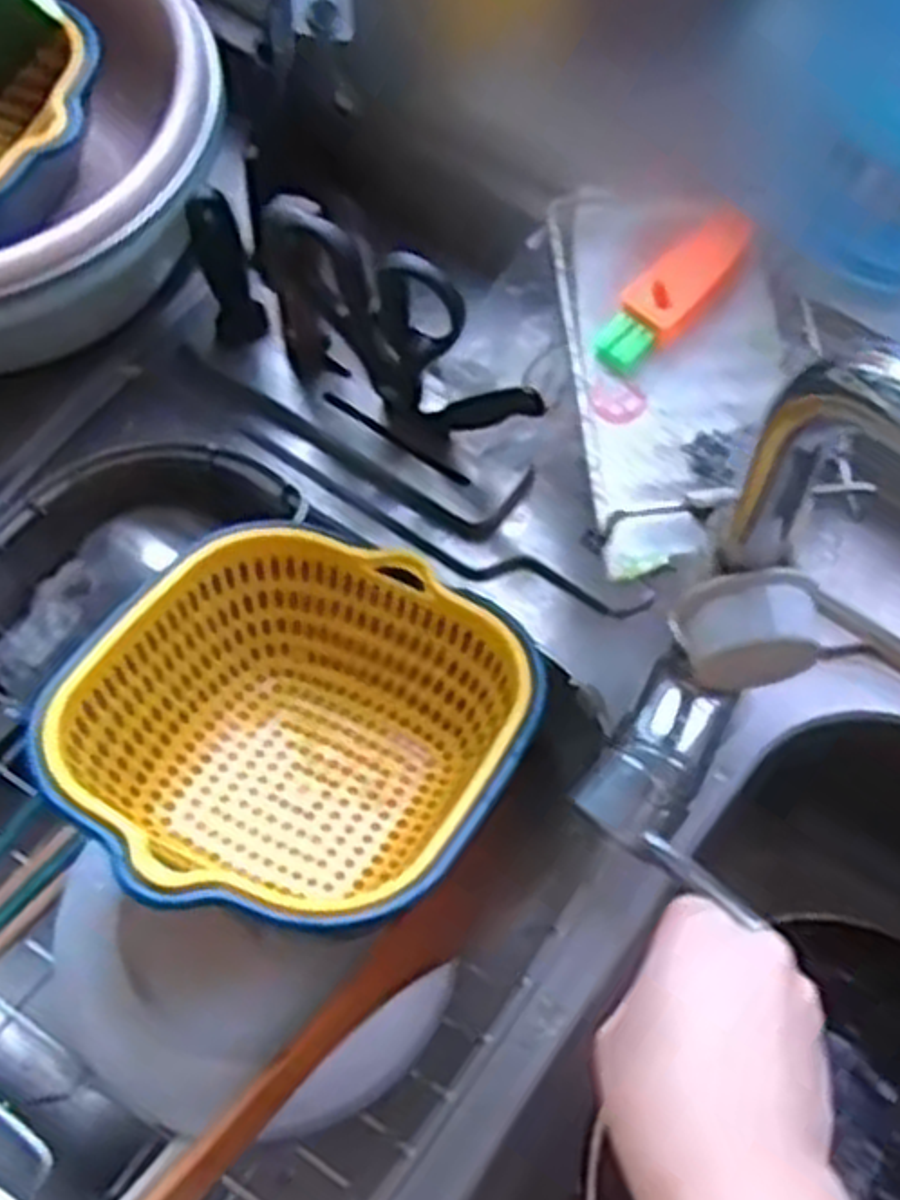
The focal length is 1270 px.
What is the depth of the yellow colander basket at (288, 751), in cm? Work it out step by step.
Edges: (31, 720), (536, 720)
Actual span ≈ 21.4 cm
Span in the image = 536 − 31 = 505 px
Depth = focal length × actual span ÷ span in the image = 1270 × 21.4 ÷ 505 = 53.8 cm
